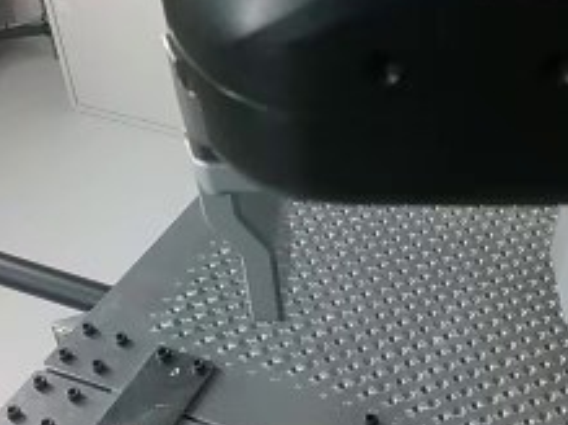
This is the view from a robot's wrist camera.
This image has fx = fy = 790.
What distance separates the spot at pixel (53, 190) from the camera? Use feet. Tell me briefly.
6.7 feet.
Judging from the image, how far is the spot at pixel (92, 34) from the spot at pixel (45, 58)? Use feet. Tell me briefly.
Estimated: 1.8 feet.
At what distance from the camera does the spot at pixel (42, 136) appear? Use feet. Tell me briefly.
Around 7.3 feet.
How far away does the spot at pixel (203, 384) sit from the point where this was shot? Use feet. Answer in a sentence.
That's 2.0 feet.
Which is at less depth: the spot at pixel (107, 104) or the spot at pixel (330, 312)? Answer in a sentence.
It looks like the spot at pixel (330, 312) is nearer.
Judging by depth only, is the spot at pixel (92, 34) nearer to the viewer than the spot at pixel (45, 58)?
Yes
